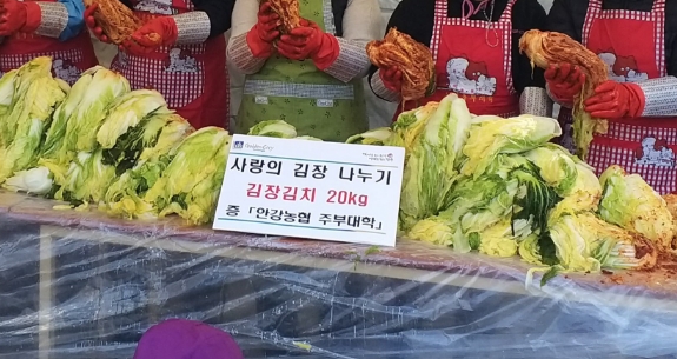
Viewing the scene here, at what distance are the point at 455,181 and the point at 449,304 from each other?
36 centimetres

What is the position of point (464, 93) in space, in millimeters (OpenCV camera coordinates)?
(453, -314, 4378)

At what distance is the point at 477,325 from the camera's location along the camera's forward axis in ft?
11.5

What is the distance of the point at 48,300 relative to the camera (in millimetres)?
3808

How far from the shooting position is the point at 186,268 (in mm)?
3660

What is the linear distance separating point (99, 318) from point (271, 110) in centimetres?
125

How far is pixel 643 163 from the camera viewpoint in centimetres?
420

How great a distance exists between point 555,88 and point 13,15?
1992 mm

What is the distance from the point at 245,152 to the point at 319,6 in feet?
3.81

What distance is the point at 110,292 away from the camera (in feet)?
12.4

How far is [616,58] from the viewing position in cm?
419

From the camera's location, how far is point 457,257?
3441mm

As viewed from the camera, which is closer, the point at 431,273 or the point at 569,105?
the point at 431,273

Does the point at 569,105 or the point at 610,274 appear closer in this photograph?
the point at 610,274

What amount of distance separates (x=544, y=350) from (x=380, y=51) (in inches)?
47.2

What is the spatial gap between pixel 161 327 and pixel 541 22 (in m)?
2.61

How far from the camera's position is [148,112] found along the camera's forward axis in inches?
155

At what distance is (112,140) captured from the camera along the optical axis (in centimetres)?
384

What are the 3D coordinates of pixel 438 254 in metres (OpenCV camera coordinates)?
(0.28, 0.21, 3.45)

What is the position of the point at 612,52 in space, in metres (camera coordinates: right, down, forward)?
(0.94, -0.44, 4.20)

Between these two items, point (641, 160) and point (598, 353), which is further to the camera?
point (641, 160)
